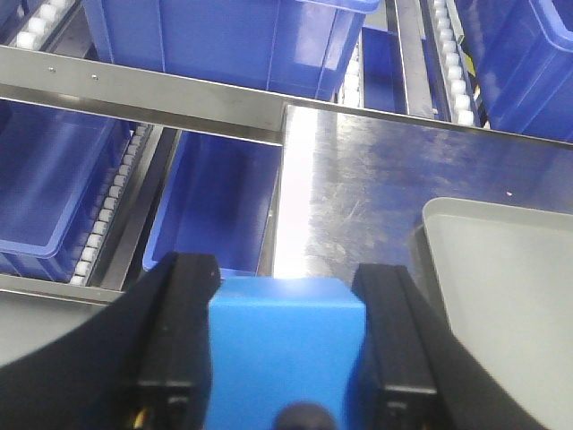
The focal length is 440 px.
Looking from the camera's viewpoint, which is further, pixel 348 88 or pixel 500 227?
pixel 348 88

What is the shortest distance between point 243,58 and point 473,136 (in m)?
0.30

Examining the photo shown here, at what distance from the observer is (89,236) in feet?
3.54

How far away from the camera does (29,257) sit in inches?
34.33

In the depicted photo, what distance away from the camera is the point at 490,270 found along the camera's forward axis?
1.319ft

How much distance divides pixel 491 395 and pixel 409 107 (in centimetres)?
56.4

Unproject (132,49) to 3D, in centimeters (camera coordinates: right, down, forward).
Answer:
(-18.4, -18.3, 56.2)

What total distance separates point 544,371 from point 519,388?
3.0cm

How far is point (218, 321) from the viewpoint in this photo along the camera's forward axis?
9.1 cm

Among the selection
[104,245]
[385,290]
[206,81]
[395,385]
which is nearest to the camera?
[395,385]

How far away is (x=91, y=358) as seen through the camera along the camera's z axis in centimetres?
7.2

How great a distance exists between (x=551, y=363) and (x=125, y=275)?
0.90 meters

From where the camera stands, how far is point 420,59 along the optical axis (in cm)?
67.1

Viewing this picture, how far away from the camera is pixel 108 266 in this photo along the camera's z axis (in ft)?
3.47

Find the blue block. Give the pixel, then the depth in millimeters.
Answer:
(286, 358), 91 millimeters

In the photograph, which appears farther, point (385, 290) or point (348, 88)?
point (348, 88)

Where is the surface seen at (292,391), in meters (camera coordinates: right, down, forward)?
(0.003, 0.041, 0.092)

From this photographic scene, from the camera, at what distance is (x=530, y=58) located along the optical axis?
1.782 ft
